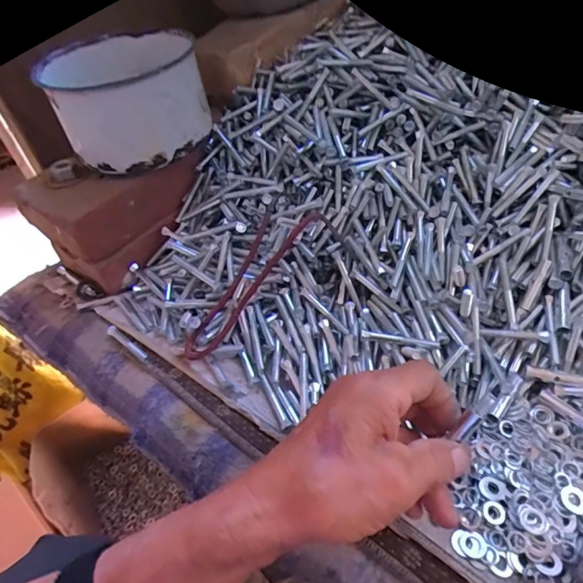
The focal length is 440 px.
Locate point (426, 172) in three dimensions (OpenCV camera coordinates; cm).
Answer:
(12.5, -11.1, 40.8)

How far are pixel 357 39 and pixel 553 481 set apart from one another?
17.18 inches

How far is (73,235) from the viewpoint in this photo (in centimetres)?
39.7

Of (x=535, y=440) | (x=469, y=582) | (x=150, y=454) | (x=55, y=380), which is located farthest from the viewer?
(x=55, y=380)

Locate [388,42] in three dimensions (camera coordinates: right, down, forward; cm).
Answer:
(9.7, -25.0, 44.1)

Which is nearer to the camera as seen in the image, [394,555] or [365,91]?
[394,555]

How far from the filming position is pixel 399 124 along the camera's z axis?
423mm

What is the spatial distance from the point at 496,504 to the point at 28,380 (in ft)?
2.045

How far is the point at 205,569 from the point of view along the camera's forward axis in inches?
7.77

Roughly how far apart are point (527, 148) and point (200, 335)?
33.5 centimetres

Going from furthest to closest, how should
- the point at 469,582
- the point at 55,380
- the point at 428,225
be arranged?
the point at 55,380
the point at 428,225
the point at 469,582

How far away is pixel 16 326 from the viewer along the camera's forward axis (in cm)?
43.8

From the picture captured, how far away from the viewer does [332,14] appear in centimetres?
55.2

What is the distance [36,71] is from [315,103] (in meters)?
0.252

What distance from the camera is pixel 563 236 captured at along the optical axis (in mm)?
364

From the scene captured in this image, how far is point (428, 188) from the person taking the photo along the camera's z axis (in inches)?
15.99

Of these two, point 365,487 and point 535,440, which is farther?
point 535,440

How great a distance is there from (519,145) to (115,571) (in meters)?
0.433

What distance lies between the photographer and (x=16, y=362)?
0.621m

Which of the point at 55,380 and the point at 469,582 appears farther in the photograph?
the point at 55,380

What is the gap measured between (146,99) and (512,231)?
327 millimetres

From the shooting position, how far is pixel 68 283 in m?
0.469

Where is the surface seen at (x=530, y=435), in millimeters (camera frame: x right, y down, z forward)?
(165, 100, 304)
